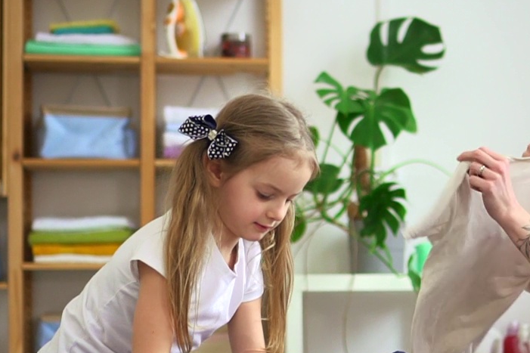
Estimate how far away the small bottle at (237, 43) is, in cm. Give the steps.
Opposite edges: (220, 45), (251, 45)
True size: about 12.9 cm
Apparent size = 251 - 220 = 31 px
Focal length: about 970 px
Distance = focal length * true size / apparent size = 970 * 12.9 / 31 = 403.6 cm
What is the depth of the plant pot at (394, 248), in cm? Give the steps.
Opposite edges: (348, 245), (406, 245)
True size: about 23.9 cm
Apparent size = 406 - 348 = 58 px
Distance = focal length * true size / apparent size = 970 * 23.9 / 58 = 399.7 cm
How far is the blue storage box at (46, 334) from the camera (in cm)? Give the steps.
Opposite edges: (43, 315), (40, 348)
True size: about 13.6 cm
Apparent size = sqrt((43 - 40)^2 + (348 - 315)^2) = 33 px
Distance = focal length * true size / apparent size = 970 * 13.6 / 33 = 399.8 cm
